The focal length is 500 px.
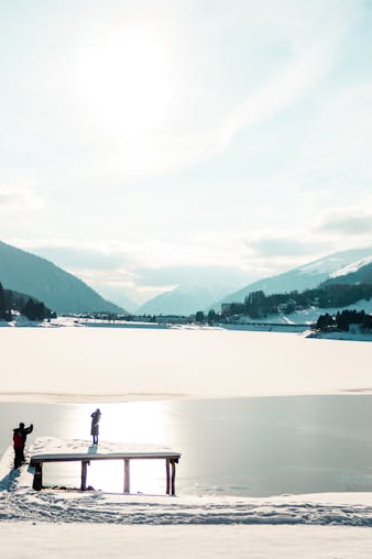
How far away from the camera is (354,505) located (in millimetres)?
16022

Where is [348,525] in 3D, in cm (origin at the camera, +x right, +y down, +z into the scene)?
(451, 693, 1394)

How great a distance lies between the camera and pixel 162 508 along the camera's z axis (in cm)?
1492

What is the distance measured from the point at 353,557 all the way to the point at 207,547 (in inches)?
129

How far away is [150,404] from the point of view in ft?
147

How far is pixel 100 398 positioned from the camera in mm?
46880

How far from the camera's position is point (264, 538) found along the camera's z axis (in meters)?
12.4

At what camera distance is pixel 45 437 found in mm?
28844

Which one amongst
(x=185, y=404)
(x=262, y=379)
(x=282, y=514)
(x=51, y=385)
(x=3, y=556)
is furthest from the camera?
(x=262, y=379)

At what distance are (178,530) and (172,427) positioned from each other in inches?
898

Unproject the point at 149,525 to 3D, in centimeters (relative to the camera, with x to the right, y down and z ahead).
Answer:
(-102, 680, 1337)

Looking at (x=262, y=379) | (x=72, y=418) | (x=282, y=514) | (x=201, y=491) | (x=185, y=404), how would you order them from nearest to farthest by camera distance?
(x=282, y=514), (x=201, y=491), (x=72, y=418), (x=185, y=404), (x=262, y=379)

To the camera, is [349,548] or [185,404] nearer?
[349,548]

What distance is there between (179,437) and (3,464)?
41.8ft

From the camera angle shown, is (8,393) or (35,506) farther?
(8,393)

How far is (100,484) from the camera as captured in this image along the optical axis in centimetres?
2338

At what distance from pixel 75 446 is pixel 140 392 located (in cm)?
2478

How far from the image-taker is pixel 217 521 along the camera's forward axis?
14.0 meters

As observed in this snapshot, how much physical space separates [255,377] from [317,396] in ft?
56.3

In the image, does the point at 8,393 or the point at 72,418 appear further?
the point at 8,393

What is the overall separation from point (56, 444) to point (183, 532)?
53.8 ft

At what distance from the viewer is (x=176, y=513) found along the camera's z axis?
14.4 metres

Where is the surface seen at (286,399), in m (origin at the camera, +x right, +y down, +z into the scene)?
(9.99, 12.28, 50.06)
